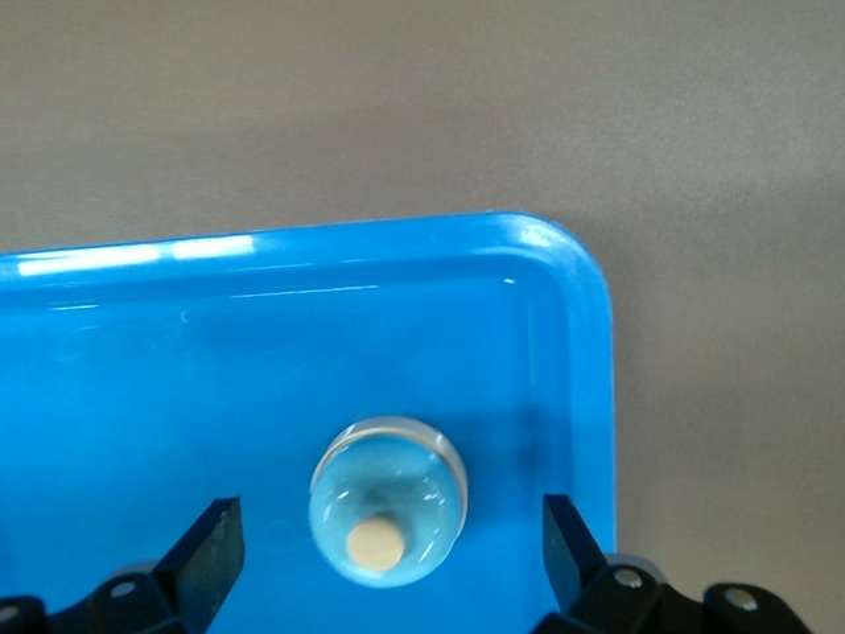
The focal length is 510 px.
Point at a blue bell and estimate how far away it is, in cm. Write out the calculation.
Location: (387, 499)
Edge pixels: (388, 416), (388, 587)
Size in the image = 587 - 416 = 171 px
Real size ≈ 6.3 cm
Depth = focal length · real size / size in the image = 510 · 6.3 / 171 = 18.8 cm
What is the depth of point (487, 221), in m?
0.168
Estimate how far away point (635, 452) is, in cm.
20.9
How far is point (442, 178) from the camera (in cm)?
19.9
